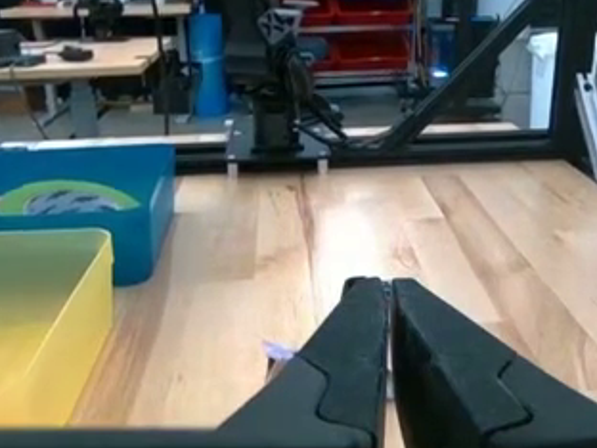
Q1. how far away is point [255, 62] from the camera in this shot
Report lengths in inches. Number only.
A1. 27.0

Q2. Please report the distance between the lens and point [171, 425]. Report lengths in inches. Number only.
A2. 13.9

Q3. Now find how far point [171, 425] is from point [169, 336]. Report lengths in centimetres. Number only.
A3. 9.2

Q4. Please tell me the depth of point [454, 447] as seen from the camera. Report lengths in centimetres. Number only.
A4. 6.7

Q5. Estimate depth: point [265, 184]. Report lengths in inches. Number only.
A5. 28.0

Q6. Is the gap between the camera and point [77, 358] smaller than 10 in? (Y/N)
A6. N

